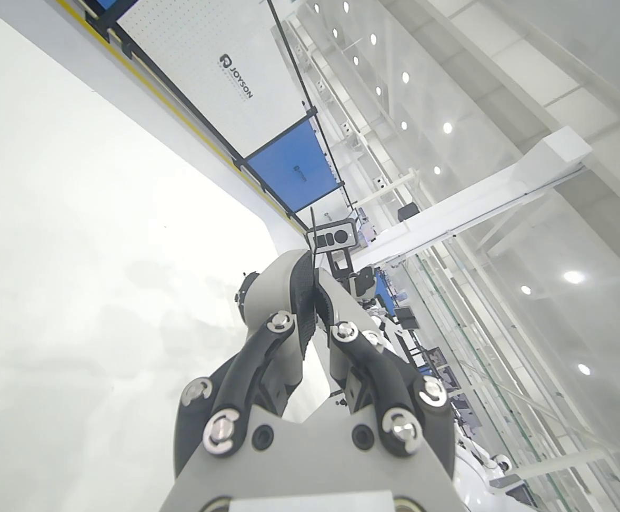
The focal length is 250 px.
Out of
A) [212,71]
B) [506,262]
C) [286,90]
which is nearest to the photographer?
[212,71]

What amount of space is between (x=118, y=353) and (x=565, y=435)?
20.628 ft

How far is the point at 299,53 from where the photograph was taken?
204.81 inches

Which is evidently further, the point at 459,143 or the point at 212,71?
the point at 459,143

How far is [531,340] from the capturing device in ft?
13.59

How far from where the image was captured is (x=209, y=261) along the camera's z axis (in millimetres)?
440

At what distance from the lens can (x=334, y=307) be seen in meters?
0.10

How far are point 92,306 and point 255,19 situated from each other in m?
2.18

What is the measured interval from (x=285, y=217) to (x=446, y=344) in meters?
3.96

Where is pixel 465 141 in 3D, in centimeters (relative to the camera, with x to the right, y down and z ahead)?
(259.1, -191.4, 400.4)

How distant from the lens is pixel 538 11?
2.75 meters

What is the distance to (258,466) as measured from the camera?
0.184 ft

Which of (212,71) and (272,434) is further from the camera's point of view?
(212,71)

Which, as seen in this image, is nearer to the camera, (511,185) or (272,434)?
(272,434)

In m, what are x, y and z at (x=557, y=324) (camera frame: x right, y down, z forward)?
(4.000, 1.094, 3.658)

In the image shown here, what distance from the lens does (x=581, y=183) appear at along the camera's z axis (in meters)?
2.92

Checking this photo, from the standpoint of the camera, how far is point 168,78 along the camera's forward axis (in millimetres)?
1782

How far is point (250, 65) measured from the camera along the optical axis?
1856mm

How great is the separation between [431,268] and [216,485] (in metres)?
5.60

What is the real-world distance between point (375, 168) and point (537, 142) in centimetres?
278.2

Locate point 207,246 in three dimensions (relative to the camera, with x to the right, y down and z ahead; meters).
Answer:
(-0.197, -0.017, 0.455)

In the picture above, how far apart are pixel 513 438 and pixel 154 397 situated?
6048mm

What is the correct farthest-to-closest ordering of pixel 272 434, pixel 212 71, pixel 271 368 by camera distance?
1. pixel 212 71
2. pixel 271 368
3. pixel 272 434
